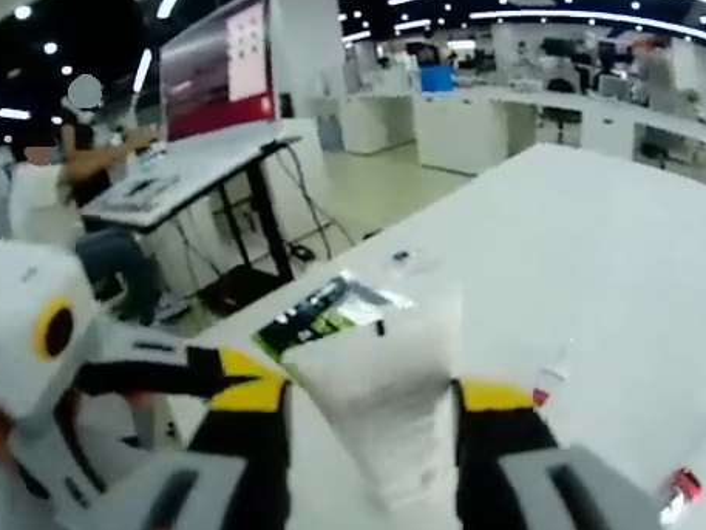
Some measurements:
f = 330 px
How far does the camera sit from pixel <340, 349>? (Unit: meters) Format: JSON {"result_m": 0.10}
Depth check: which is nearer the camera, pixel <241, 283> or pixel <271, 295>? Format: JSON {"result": "pixel <271, 295>"}
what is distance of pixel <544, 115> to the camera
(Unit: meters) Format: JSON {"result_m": 2.69}
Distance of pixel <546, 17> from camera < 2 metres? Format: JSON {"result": false}
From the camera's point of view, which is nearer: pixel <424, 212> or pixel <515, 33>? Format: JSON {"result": "pixel <424, 212>"}
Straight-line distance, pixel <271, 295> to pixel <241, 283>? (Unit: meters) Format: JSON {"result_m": 1.30}
